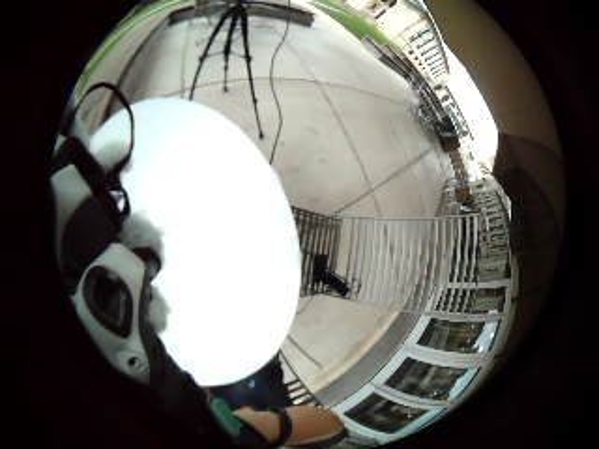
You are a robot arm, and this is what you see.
If you measured straight from the point at (186, 300) to the point at (231, 131) with a ruler, what would you get (millimeters)? Leave out the unit.
=> 343
Report the depth difference of the point at (221, 118) with respect to the point at (186, 300). Give it in millimeters. Leave out the unit.
=> 38
Can you tell if the point at (231, 131) is more than 100 millimeters away from the camera? Write 1 for yes and 0 for no.
=> 1
What depth does the camera see the point at (242, 135) at (millimeters)? Leave out the unit.
=> 245
Calculate the distance from the point at (221, 118) to the point at (242, 135). Give it in millimeters. Leave out the unit.
=> 64
